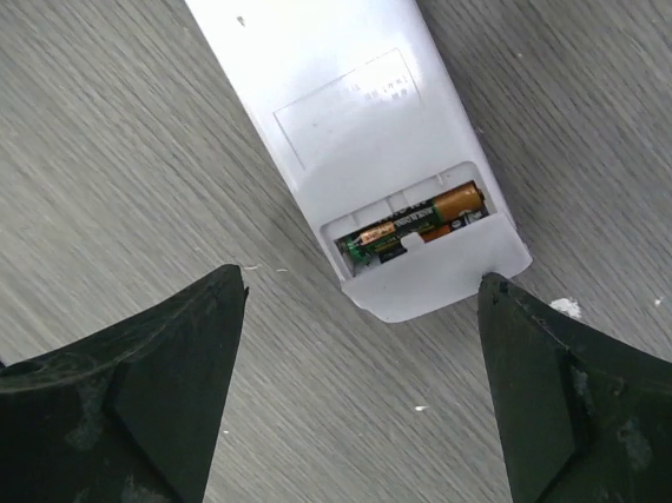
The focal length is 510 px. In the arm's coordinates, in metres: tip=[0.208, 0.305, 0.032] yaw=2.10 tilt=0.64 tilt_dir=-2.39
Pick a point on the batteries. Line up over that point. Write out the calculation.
Batteries: at (414, 218)
Where the gripper would land: (361, 271)
Gap right in the image: about 0.016 m
Gap up in the image: about 0.017 m
Image right, in the arm's axes = (cos(yaw), sin(yaw)) = (cos(2.10), sin(2.10)) = (-0.505, 0.863)
Image up, in the arm's axes = (-sin(yaw), cos(yaw)) = (-0.863, -0.505)
Move = gap right * image right + gap up * image up = 0.016 * (-0.505, 0.863) + 0.017 * (-0.863, -0.505) = (-0.023, 0.005) m
New position = tip + move = (0.208, 0.305) + (-0.023, 0.005) = (0.185, 0.310) m
Distance to move = sqrt((-0.023)^2 + 0.005^2) = 0.024 m
Lined up before moving (within 0.02 m)? 0.024 >= 0.02, so no
